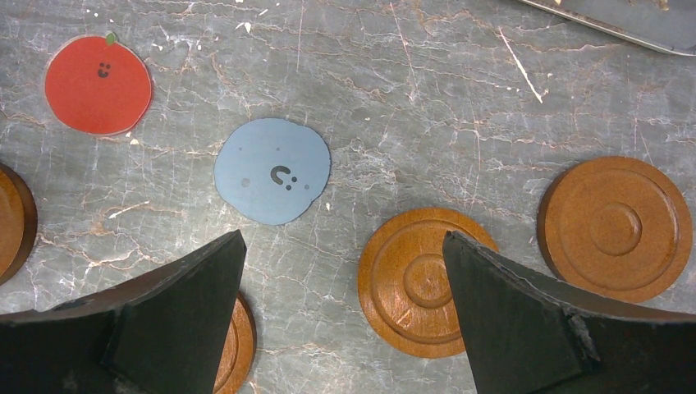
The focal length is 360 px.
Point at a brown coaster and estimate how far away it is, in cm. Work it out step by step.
Pixel: (407, 304)
Edge pixels: (397, 349), (443, 209)
Apparent size = √((443 − 397)² + (349 − 209)²) = 147 px
Real size ≈ 10.8 cm
Depth = focal length × real size ÷ apparent size = 360 × 10.8 ÷ 147 = 26.4 cm
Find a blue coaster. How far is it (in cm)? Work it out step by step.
Pixel: (272, 168)
Edge pixels: (237, 210), (306, 127)
Apparent size = √((306 − 237)² + (210 − 127)²) = 108 px
Real size ≈ 8.3 cm
Depth = focal length × real size ÷ apparent size = 360 × 8.3 ÷ 108 = 27.7 cm
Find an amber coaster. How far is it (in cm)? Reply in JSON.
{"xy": [240, 341], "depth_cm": 25.8}
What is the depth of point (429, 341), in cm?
25.9
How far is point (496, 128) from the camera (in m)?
0.28
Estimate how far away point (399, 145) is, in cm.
27.7
